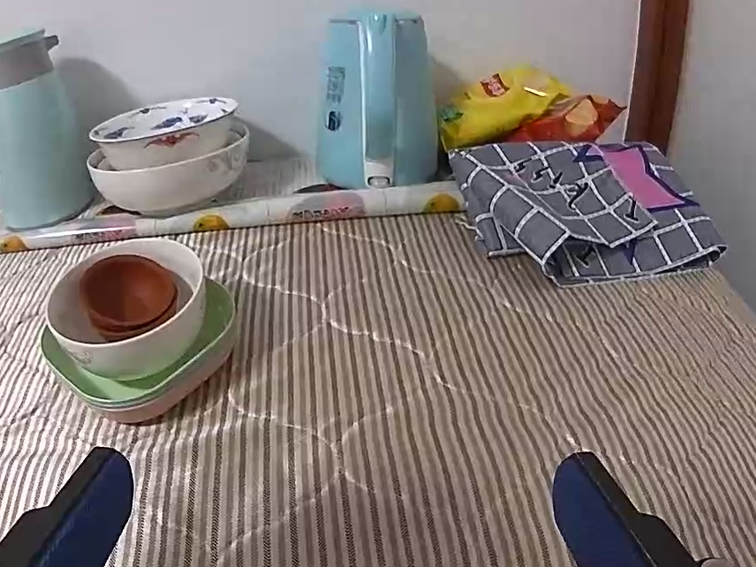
Question: From this vantage point, how far off is the blue thermos jug in meters?
Answer: It's 0.534 metres away.

Question: Quick one: is the blue kettle under 0.09 metres wide? Yes or no?
Answer: No

Question: Give me the range from the camera to the blue kettle. Answer in meters.
Answer: It's 0.492 metres away.

Question: Please identify which of the white bowl and the checked cloth is nearest the camera.
Answer: The white bowl is nearer.

